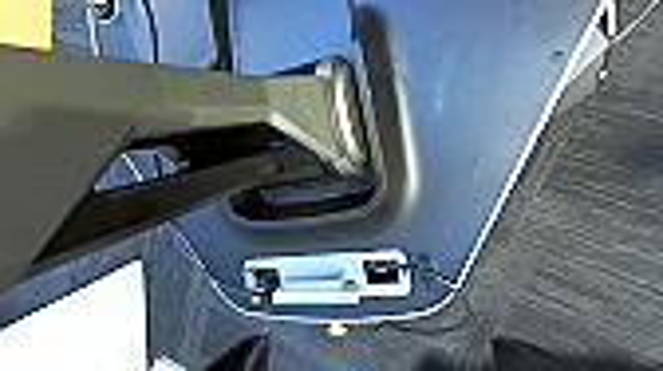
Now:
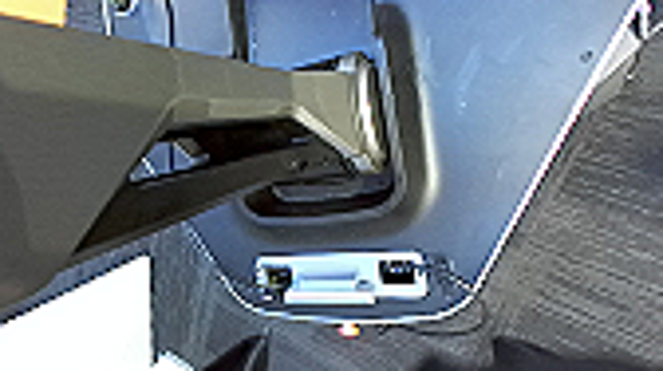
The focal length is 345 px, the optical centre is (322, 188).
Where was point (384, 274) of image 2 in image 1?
[369, 273]
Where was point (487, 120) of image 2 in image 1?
[464, 119]
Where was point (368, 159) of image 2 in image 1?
[348, 162]
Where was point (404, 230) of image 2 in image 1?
[387, 230]
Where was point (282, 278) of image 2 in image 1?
[270, 280]
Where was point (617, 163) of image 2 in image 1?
[601, 159]
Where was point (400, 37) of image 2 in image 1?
[377, 41]
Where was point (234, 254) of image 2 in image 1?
[222, 257]
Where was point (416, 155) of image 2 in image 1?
[396, 156]
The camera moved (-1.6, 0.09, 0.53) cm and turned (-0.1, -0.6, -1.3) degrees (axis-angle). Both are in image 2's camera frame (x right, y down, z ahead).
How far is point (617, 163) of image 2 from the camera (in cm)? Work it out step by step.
Match in image 1: (601, 159)
Lens distortion: small
Corrected for the turn = (601, 159) rotated by (0.1, 0.6, 1.3) degrees = (608, 165)
Disparity in x = 608 - 617 = -9 px, too small to triangulate
Depth ≈ 61.5 cm
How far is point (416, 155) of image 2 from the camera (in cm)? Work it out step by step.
Match in image 1: (396, 156)
Lens distortion: small
Corrected for the turn = (396, 156) rotated by (0.1, 0.6, 1.3) degrees = (401, 157)
Disparity in x = 401 - 416 = -15 px
Pixels from centre = 401 - 322 = 79 px
Depth = (focal length · move right - pixels from centre · move ahead) / disparity = (345 · (-1.6) - 79 · 0.53) / (-15) = (-552 - 41.87) / (-15) = -593.87 / (-15) = 39.6 cm
